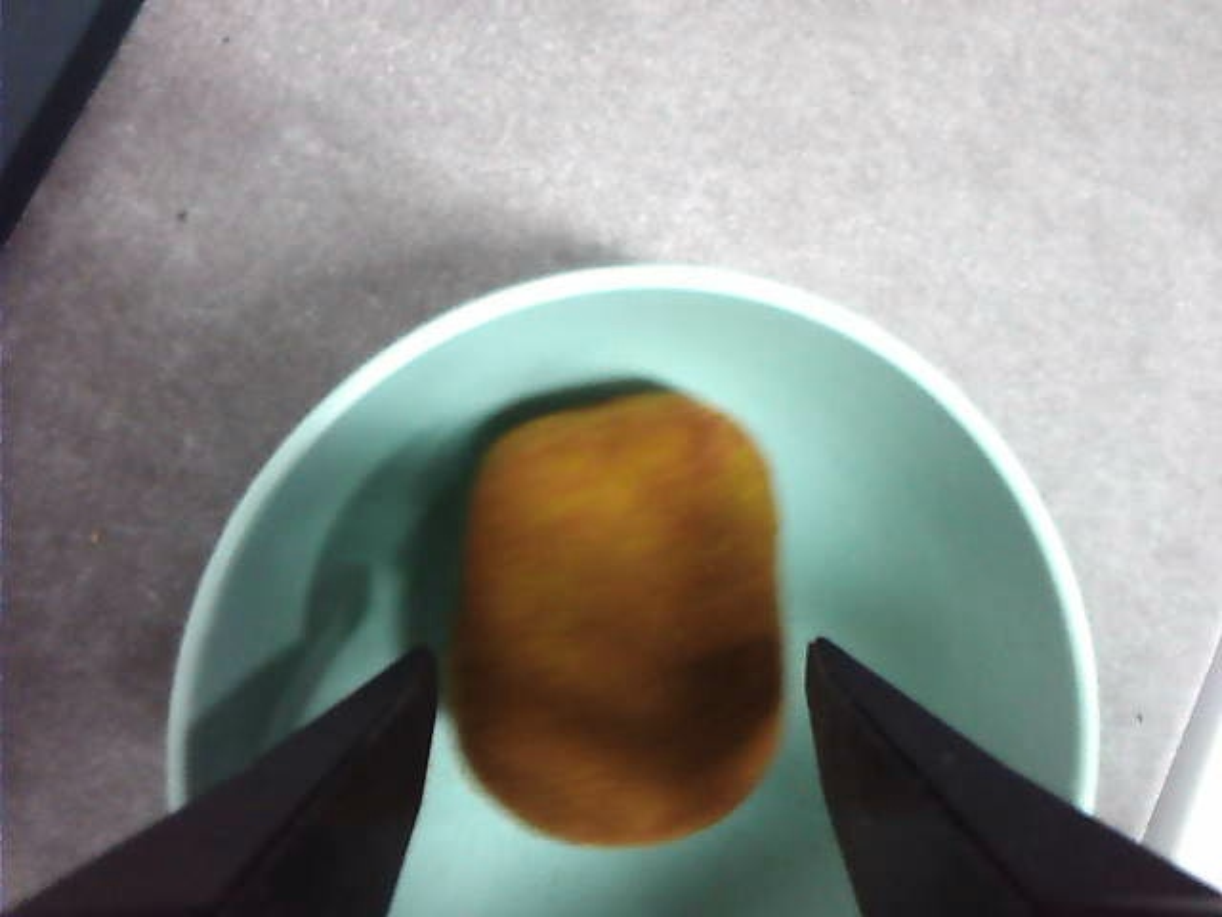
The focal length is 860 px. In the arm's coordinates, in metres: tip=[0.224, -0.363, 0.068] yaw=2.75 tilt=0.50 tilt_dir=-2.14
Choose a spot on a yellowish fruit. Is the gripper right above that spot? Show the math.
Yellowish fruit: pixel (615, 572)
Where the gripper would land: (632, 668)
Gap right in the picture ~ -0.003 m
Gap up in the picture ~ 0.013 m
Picture right, in the arm's axes = (cos(yaw), sin(yaw)) = (cos(2.75), sin(2.75)) = (-0.924, 0.382)
Picture up, in the arm's axes = (-sin(yaw), cos(yaw)) = (-0.382, -0.924)
Move = gap right * picture right + gap up * picture up = -0.003 * (-0.924, 0.382) + 0.013 * (-0.382, -0.924) = (-0.002, -0.013) m
Goal = tip + move = (0.224, -0.363) + (-0.002, -0.013) = (0.222, -0.376) m
Length of the move = sqrt((-0.002)**2 + (-0.013)**2) = 0.013 m
Lined up (within 0.02 m)? 0.013 < 0.02, so yes
